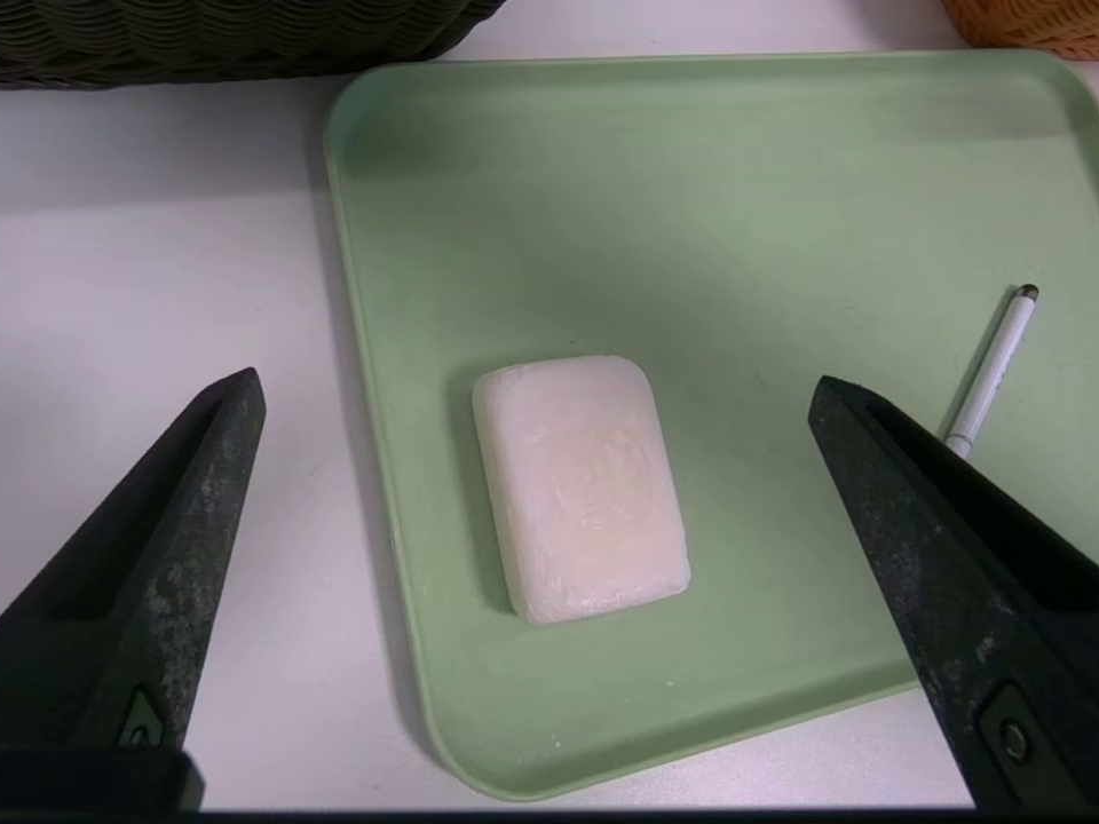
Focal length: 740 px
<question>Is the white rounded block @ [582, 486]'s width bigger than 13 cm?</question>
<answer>no</answer>
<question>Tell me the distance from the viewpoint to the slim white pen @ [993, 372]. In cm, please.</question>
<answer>31.4 cm</answer>
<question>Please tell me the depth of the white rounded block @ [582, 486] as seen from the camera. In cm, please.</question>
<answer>24.3 cm</answer>
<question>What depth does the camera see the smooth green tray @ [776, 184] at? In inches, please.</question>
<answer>12.8 in</answer>
